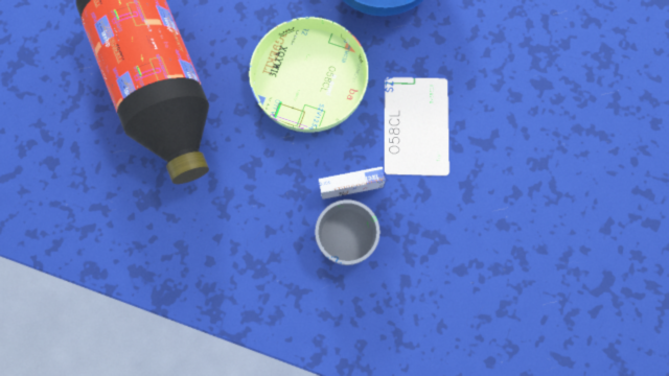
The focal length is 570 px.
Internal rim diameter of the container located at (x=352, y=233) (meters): 0.045 m
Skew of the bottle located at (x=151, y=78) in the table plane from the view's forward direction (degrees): 22°
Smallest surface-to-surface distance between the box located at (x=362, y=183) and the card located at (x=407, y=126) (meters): 0.005 m
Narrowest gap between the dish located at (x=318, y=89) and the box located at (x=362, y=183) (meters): 0.045 m
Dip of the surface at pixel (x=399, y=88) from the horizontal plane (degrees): 0°
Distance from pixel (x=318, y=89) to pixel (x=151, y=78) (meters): 0.140 m
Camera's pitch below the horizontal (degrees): 79°
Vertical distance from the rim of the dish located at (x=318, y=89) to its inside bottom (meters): 0.015 m
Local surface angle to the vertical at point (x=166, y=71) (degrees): 60°
